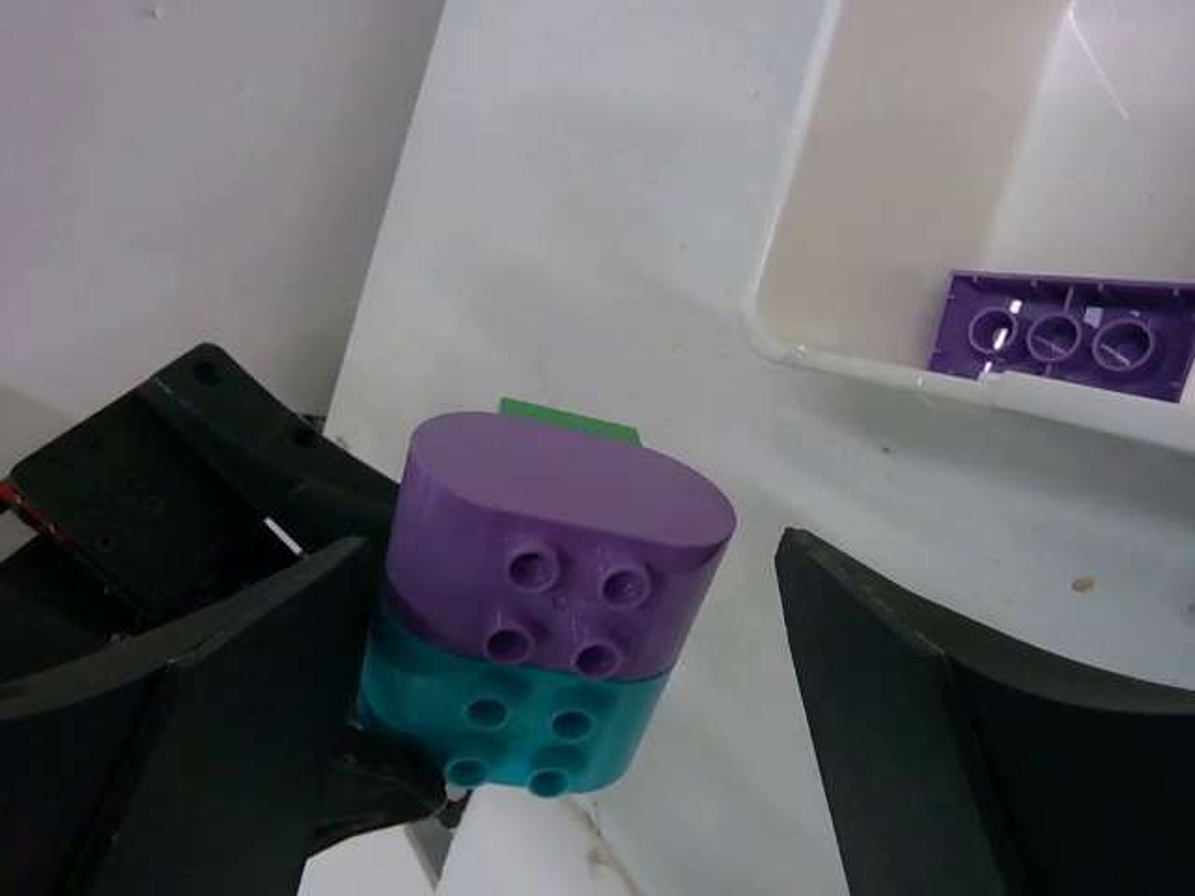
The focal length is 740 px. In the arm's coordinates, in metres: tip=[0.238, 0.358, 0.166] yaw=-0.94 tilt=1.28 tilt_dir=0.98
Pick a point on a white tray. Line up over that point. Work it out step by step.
White tray: pixel (977, 135)
Spot straight below the gripper: (908, 579)
Offset right in the image ≈ 0.050 m
Offset up in the image ≈ 0.123 m
Image right, in the arm's axes = (cos(yaw), sin(yaw)) = (cos(-0.94), sin(-0.94)) = (0.590, -0.808)
Image up, in the arm's axes = (-sin(yaw), cos(yaw)) = (0.808, 0.590)
Move = offset right × image right + offset up × image up = 0.050 × (0.590, -0.808) + 0.123 × (0.808, 0.590) = (0.129, 0.032) m
Target = tip + move = (0.238, 0.358) + (0.129, 0.032) = (0.367, 0.390) m
Length of the move = √(0.129² + 0.032²) = 0.133 m
Lined up already (within 0.02 m)? 0.133 ≥ 0.02, so no
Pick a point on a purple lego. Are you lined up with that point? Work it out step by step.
Purple lego: pixel (553, 549)
Spot straight below the gripper: (908, 579)
Offset right in the image ≈ 0.020 m (measured parallel to the ground, though from here the point appears left of the landing spot)
Offset up in the image ≈ -0.003 m
Image right, in the arm's axes = (cos(yaw), sin(yaw)) = (cos(-0.94), sin(-0.94)) = (0.590, -0.808)
Image up, in the arm's axes = (-sin(yaw), cos(yaw)) = (0.808, 0.590)
Move = offset right × image right + offset up × image up = 0.020 × (0.590, -0.808) + (-0.003) × (0.808, 0.590) = (0.009, -0.018) m
Target = tip + move = (0.238, 0.358) + (0.009, -0.018) = (0.247, 0.340) m
Length of the move = √(0.009² + (-0.018)²) = 0.02012 m
Lined up (within 0.02 m)? 0.02012 ≥ 0.02, so no
